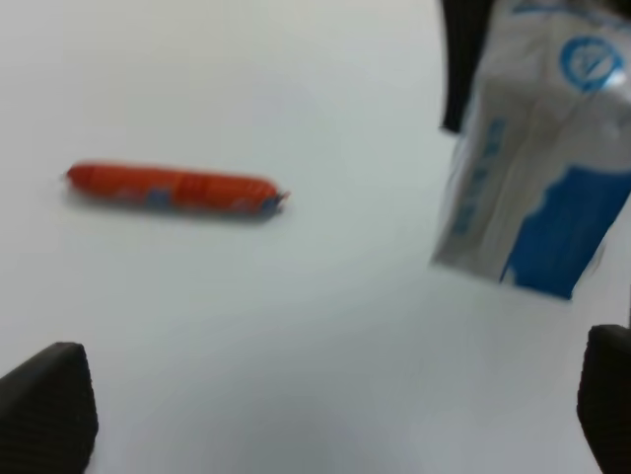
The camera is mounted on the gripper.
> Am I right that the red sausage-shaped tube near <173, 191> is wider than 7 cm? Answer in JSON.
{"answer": false}
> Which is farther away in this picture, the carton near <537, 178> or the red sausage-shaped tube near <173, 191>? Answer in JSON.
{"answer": "red sausage-shaped tube"}
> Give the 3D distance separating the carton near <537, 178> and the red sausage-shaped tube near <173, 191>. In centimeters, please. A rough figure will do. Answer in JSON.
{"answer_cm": 33}
